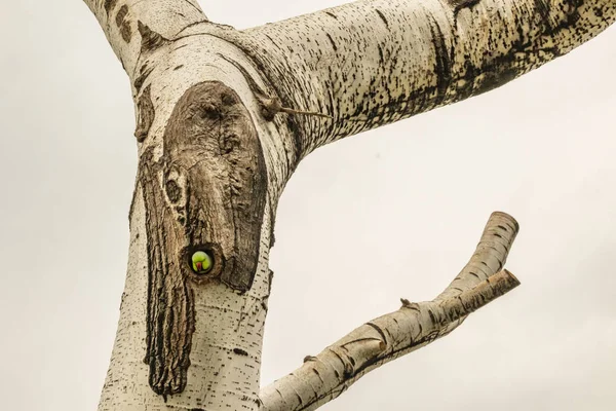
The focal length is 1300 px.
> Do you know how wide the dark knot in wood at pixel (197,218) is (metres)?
0.24
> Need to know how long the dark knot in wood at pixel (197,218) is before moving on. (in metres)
0.65
